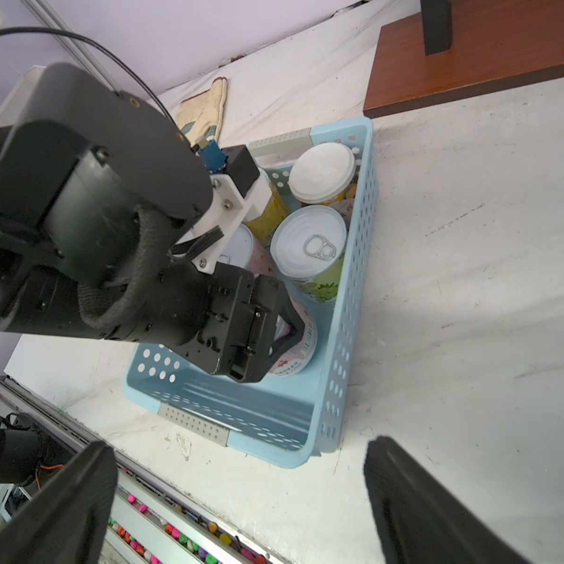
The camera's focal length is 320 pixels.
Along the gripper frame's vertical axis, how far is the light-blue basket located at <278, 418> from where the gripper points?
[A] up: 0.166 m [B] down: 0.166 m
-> [B] down: 0.166 m
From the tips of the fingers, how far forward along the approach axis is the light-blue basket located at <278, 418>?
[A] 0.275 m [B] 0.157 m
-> [B] 0.157 m
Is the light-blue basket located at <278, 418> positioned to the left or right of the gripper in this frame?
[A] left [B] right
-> [B] right
